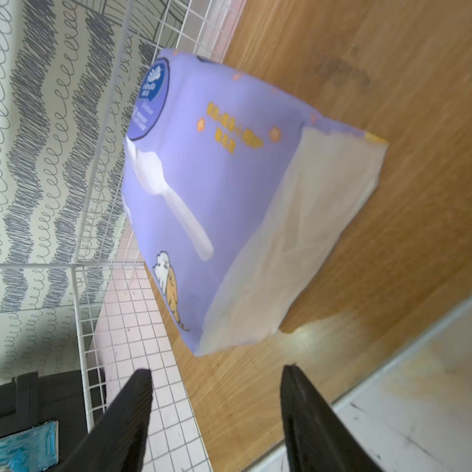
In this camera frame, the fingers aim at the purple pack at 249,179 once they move up.
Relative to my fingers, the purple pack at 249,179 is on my right.
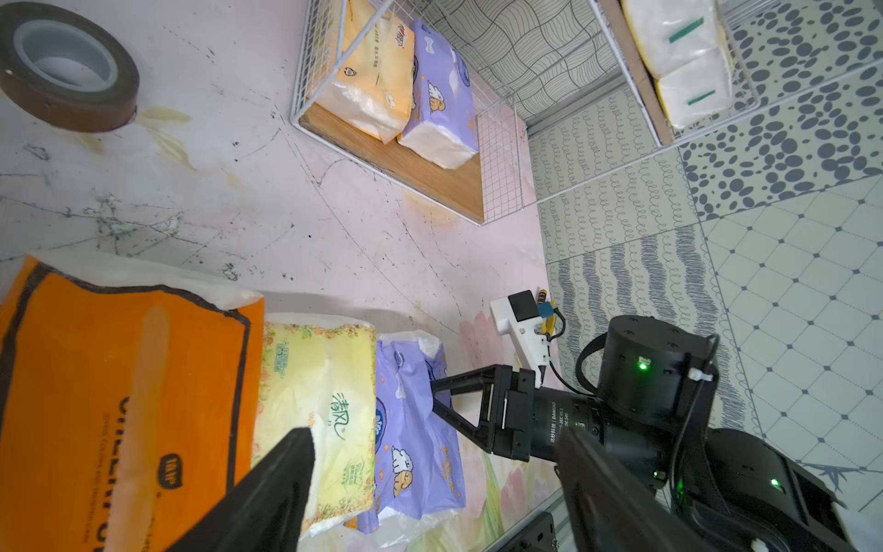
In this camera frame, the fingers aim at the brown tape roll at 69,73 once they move up.
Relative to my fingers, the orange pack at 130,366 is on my left.
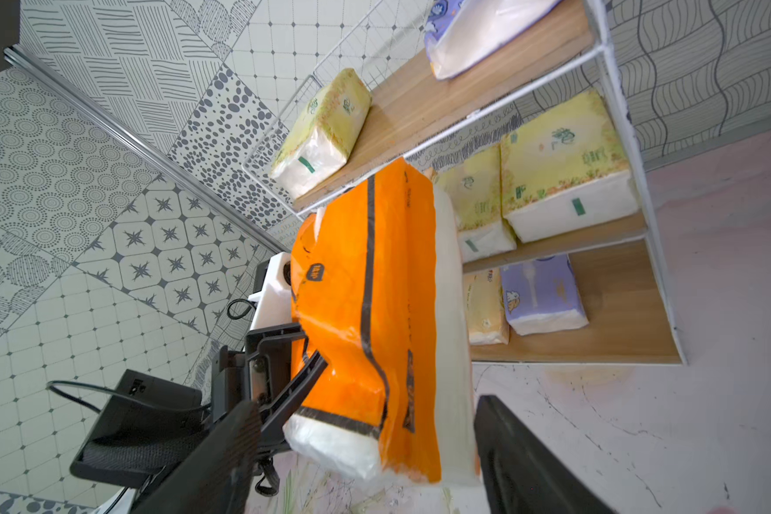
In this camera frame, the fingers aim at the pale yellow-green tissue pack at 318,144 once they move up.
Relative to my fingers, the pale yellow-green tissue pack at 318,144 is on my left.
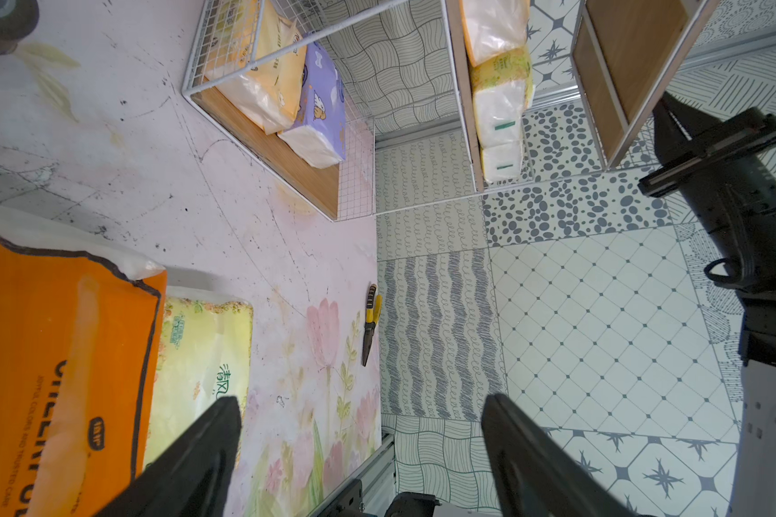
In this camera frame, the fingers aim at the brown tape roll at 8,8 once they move up.
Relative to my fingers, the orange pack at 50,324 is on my left.
